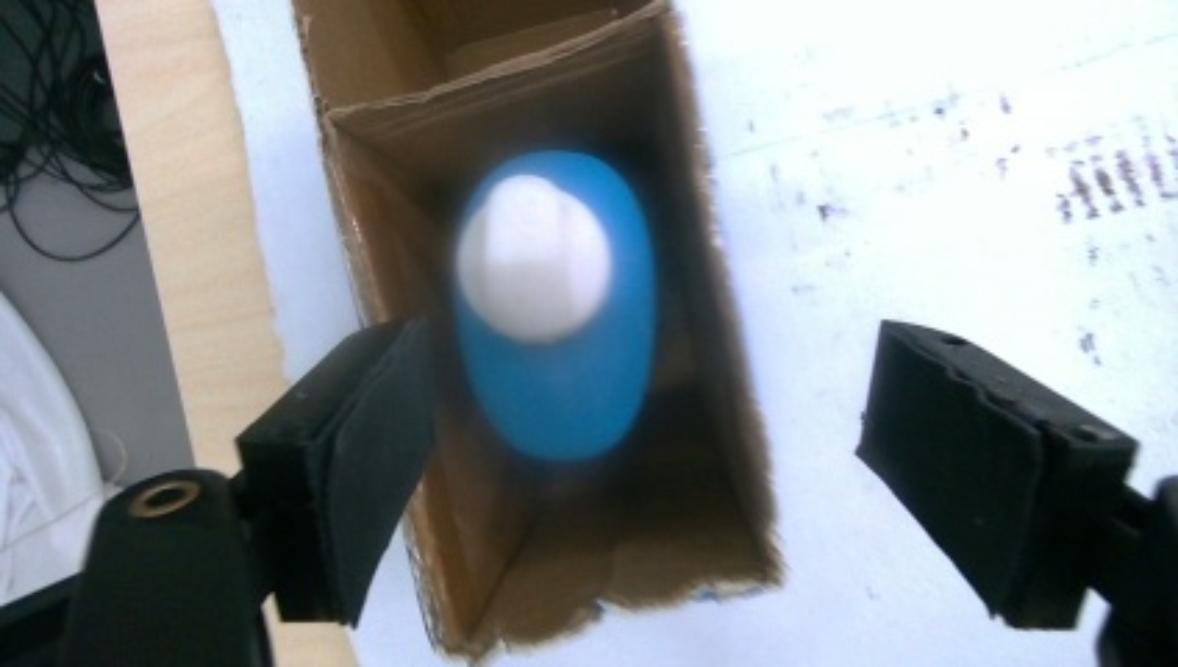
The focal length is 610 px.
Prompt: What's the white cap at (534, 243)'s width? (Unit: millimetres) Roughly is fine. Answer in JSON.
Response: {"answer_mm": 32}

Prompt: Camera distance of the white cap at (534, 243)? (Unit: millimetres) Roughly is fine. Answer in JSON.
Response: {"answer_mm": 121}

